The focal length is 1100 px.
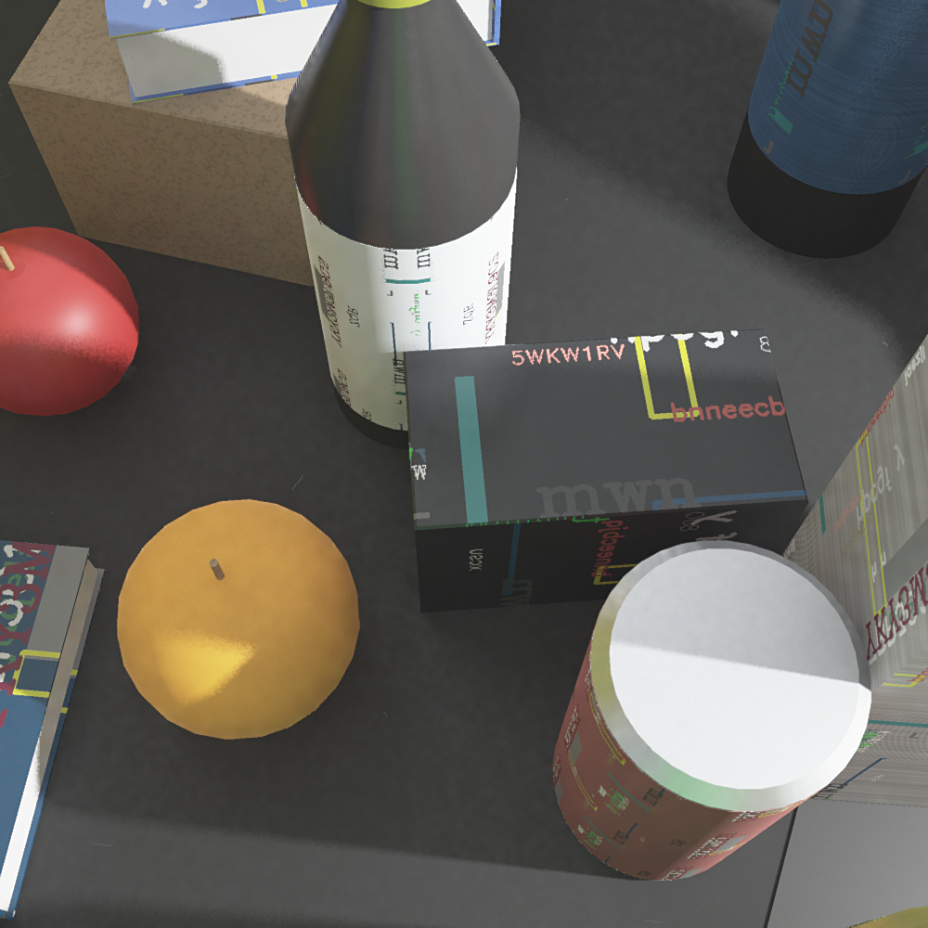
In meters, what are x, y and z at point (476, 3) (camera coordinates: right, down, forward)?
(0.004, -0.163, 0.388)

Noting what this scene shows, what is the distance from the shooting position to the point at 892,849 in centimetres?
35.3

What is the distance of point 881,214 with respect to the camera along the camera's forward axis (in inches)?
17.62

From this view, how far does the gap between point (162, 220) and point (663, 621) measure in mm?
283

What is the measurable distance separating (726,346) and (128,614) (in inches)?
8.10

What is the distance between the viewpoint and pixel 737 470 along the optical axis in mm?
337

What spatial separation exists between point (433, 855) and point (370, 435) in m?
0.155

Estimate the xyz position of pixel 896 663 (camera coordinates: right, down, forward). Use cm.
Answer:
(9.6, 4.4, 24.4)

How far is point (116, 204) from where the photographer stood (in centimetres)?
44.2

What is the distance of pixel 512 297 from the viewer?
45.6 centimetres

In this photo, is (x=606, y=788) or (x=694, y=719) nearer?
(x=694, y=719)

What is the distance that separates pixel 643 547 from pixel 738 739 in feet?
0.365

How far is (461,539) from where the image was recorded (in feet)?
1.105

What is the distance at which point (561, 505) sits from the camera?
1.087ft

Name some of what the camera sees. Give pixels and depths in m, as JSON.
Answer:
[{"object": "box", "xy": [590, 461], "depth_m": 0.338}]

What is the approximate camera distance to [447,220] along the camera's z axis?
309mm

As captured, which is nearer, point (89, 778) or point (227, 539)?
point (227, 539)

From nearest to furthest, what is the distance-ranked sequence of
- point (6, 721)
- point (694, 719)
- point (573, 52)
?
point (694, 719)
point (6, 721)
point (573, 52)
